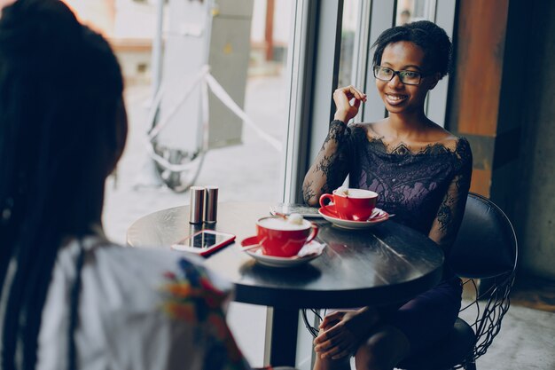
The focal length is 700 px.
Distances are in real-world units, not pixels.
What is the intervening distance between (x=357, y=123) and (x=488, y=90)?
5.61ft

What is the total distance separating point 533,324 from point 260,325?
4.71ft

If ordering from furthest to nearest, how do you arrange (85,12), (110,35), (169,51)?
(169,51) → (85,12) → (110,35)

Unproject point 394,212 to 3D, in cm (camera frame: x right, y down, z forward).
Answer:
(36, 9, 216)

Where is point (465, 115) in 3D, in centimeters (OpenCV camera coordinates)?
(103, -38, 383)

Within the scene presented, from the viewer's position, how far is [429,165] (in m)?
2.17

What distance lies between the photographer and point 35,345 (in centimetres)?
79

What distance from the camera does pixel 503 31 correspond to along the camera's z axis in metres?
3.69

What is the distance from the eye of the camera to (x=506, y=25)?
12.1ft

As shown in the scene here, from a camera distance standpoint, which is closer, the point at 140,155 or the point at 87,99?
the point at 87,99

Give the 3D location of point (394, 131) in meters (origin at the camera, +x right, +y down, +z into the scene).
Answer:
(0.38, -0.17, 2.25)

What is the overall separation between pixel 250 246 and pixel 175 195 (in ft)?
12.7

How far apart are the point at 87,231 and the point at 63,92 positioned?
172mm

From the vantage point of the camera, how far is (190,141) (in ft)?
17.7

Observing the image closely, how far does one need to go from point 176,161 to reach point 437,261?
415cm

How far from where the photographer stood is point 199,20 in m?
5.23

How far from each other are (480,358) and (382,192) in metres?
1.35

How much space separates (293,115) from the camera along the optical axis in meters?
2.48

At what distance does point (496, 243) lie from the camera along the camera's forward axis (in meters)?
2.25

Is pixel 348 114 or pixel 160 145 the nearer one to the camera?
pixel 348 114

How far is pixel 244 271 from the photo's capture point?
1424 millimetres

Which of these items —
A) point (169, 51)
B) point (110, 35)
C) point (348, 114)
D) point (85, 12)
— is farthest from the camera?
point (169, 51)

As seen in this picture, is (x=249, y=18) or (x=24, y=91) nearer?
(x=24, y=91)
